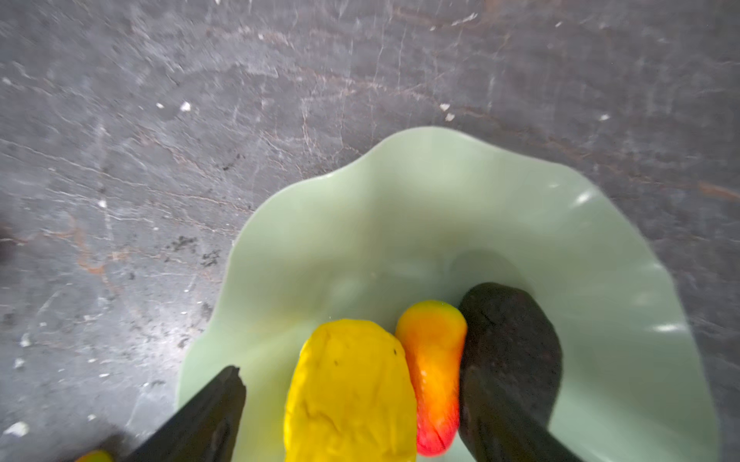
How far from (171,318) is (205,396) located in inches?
4.66

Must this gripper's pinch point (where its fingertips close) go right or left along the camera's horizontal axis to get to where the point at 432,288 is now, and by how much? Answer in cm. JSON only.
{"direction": "right", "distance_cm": 4.5}

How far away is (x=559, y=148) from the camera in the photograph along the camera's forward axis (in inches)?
6.87

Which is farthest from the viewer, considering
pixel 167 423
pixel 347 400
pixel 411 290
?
pixel 411 290

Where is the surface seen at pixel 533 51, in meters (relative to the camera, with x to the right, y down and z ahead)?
(0.116, -0.111, 0.174)

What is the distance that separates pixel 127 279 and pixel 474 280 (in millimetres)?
217

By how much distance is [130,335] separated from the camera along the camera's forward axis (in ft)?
0.54

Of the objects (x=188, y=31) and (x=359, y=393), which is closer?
(x=359, y=393)

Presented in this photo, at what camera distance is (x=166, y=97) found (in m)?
0.17

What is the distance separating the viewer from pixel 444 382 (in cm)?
12.7

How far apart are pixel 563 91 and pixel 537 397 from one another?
0.582ft

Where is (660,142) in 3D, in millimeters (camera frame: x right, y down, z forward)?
(204, -55, 177)

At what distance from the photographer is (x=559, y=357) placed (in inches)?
5.13

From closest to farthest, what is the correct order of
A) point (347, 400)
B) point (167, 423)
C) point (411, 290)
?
point (167, 423) → point (347, 400) → point (411, 290)

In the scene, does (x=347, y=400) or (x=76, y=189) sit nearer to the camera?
(x=347, y=400)

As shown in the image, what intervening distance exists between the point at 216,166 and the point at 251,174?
0.075ft

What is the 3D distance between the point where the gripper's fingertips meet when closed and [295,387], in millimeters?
36

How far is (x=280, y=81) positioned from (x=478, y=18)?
13.7 cm

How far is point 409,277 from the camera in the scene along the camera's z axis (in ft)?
0.52

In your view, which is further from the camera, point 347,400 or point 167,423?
point 347,400

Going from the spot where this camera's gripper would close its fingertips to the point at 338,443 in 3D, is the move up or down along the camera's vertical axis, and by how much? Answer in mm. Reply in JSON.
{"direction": "down", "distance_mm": 33}

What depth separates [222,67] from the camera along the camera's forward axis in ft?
0.55

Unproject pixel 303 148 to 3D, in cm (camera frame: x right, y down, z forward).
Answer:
(-3.7, -4.9, 16.9)

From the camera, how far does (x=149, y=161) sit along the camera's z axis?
166 millimetres

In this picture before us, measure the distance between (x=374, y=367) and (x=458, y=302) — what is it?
6.9cm

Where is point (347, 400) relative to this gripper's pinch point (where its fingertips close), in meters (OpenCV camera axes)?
(-0.004, 0.019, 0.017)

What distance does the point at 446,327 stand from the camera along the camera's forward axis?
129 mm
